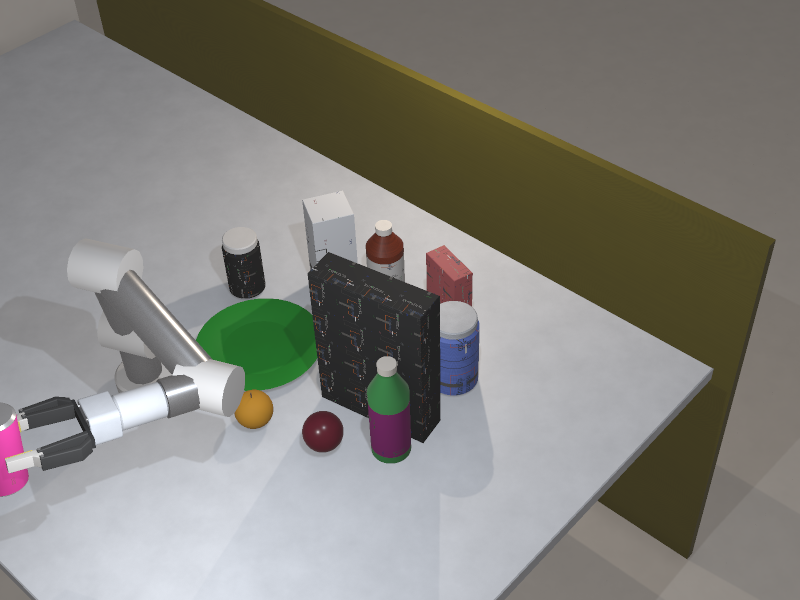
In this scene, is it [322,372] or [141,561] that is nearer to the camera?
[141,561]

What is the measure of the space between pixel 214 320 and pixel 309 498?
1.409 feet

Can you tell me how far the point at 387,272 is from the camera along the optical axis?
6.592 ft

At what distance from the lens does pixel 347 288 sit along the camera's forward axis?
1.672 meters

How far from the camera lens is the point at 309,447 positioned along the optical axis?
5.872 ft

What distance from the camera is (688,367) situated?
1.921m

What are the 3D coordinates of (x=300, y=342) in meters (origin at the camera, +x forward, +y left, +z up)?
(1.982, 0.176, -0.075)

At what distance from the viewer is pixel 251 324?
2022mm

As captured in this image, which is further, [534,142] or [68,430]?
[534,142]

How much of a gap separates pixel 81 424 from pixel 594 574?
1256mm

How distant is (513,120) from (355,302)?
582 millimetres

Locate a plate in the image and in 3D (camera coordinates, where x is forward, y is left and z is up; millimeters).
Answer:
(262, 341), at (1990, 244, -74)

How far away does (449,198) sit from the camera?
2308mm

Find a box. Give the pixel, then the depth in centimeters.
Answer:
(373, 331), 170.1 centimeters

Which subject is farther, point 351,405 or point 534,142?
point 534,142

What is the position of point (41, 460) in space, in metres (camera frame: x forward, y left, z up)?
(1.515, 0.484, -0.217)

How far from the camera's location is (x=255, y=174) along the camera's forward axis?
234.8 centimetres

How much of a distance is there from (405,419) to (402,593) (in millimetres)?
265

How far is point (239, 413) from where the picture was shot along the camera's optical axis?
181.8 centimetres
